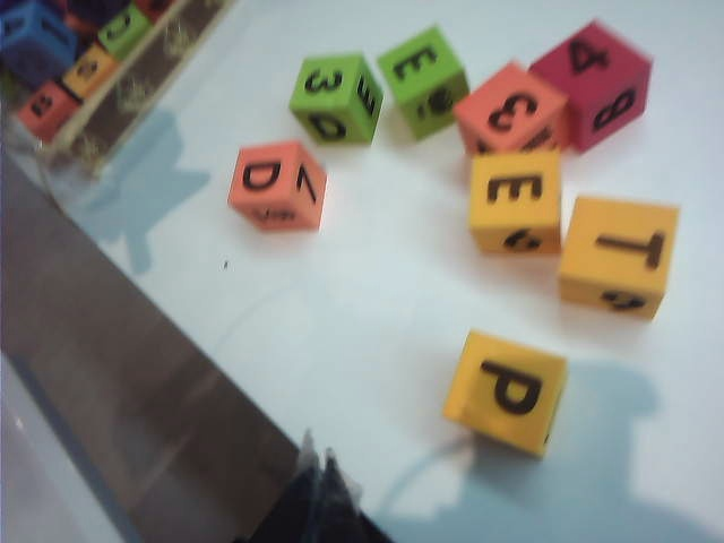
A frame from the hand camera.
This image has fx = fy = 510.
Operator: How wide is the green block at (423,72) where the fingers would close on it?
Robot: Maybe 5.0 cm.
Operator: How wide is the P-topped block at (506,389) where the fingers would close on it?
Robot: Maybe 5.1 cm.
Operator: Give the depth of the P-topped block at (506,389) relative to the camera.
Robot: Close to 26.3 cm.
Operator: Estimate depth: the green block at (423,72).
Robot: Close to 36.3 cm.
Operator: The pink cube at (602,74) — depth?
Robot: I'd say 31.3 cm.
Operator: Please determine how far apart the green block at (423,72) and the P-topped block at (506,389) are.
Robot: Straight line: 22.6 cm.
